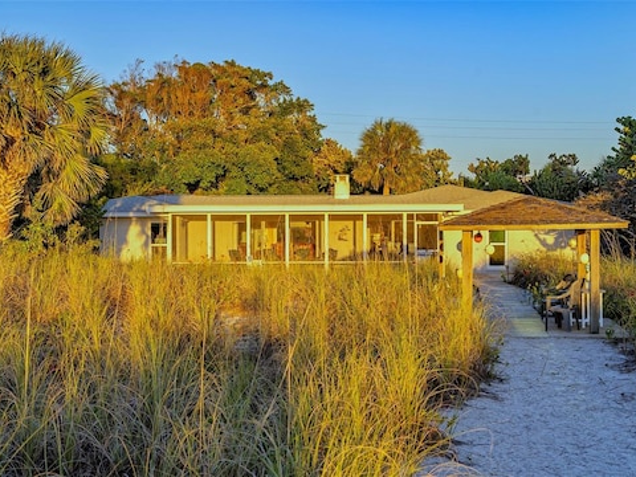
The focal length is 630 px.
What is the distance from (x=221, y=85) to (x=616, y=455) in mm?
38079

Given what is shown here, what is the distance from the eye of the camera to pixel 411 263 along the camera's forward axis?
48.6 ft

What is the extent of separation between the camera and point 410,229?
22.4 m

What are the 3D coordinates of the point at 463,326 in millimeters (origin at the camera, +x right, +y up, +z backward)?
(1692, -1027, -7336)

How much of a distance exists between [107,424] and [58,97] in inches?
467

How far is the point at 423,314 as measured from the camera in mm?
7843

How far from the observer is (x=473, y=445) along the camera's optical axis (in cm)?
524

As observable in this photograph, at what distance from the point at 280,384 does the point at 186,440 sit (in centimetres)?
113

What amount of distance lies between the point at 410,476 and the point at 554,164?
34.6 metres

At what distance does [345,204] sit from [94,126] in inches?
304

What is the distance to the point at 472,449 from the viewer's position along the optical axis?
5.13 meters

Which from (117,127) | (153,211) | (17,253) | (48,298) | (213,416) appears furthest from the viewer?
(117,127)

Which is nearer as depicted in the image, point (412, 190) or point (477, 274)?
point (477, 274)

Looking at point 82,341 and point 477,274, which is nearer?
point 82,341

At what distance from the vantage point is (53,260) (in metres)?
10.4

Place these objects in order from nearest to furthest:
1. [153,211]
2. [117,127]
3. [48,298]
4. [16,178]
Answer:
[48,298] < [16,178] < [153,211] < [117,127]

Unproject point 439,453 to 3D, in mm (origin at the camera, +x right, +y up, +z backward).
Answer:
(948, -1681, -4921)

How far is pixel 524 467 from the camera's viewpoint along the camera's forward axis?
4.76m

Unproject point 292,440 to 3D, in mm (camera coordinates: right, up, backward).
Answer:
(-164, -1293, -4068)

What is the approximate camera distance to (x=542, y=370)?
7.86 m

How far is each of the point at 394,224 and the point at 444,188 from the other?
207 inches

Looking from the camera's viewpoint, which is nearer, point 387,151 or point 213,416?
point 213,416

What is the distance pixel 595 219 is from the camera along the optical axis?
9.88 meters
